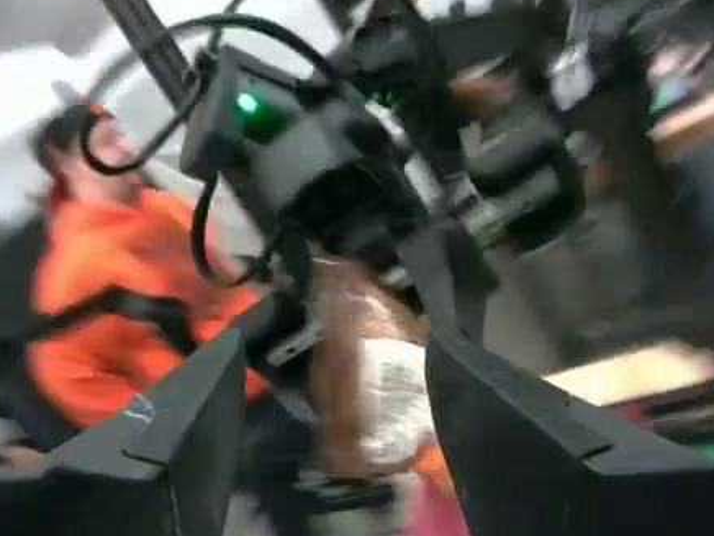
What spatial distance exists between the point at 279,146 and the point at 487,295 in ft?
0.37

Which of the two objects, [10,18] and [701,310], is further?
[10,18]

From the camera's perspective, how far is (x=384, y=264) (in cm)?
25.4

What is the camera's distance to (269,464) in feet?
2.58

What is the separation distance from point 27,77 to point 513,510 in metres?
4.10

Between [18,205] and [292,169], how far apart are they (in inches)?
132.96

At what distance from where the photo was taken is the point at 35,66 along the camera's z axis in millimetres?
3336

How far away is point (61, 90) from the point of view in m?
3.37

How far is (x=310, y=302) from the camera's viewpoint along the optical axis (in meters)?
0.27

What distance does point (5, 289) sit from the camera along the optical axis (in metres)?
2.53

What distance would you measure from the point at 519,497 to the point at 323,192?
0.17 m

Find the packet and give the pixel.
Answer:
[374, 359]

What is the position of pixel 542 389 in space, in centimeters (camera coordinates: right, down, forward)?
(2.7, 1.8, 8.1)

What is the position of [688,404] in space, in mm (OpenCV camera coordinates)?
(360, 149, 625)

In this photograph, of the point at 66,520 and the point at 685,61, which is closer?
the point at 66,520

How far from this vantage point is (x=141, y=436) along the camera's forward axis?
61 millimetres

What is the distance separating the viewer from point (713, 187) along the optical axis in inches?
60.51

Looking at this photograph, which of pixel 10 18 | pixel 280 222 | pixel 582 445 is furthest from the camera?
pixel 10 18
